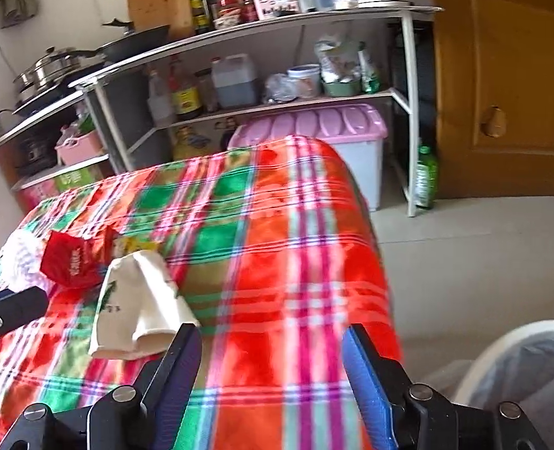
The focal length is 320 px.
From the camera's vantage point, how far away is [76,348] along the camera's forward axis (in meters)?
0.23

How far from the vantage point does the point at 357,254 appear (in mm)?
261

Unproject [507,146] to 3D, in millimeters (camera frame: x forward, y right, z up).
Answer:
(966, 882, 322)

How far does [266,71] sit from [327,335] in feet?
4.18

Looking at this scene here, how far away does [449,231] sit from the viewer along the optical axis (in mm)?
1006

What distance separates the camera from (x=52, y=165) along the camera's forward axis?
3.825 ft

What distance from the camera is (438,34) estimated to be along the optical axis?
80.0 cm

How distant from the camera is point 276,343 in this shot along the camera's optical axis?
203 millimetres

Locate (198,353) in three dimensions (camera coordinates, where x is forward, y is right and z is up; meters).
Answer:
(0.111, -0.029, -0.048)

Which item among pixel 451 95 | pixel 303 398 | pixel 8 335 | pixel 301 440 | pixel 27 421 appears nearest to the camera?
pixel 27 421

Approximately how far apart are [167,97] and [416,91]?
93.9 cm

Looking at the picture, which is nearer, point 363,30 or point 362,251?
point 362,251

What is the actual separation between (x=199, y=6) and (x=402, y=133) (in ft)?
3.17

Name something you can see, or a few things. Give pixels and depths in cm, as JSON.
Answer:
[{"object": "white crumpled tissue", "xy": [20, 255], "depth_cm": 26.0}, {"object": "wooden door", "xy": [509, 60], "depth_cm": 77.8}, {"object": "crumpled beige paper cup", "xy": [136, 308], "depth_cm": 22.9}, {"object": "red snack wrapper", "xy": [73, 263], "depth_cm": 29.9}, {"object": "metal shelf rack", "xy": [272, 24], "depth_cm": 79.0}, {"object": "green bottle", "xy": [426, 180], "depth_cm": 103.7}]

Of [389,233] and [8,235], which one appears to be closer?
[389,233]

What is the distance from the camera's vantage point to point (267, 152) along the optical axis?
17.74 inches

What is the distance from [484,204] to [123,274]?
1.28 m

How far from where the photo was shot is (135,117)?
45.07 inches
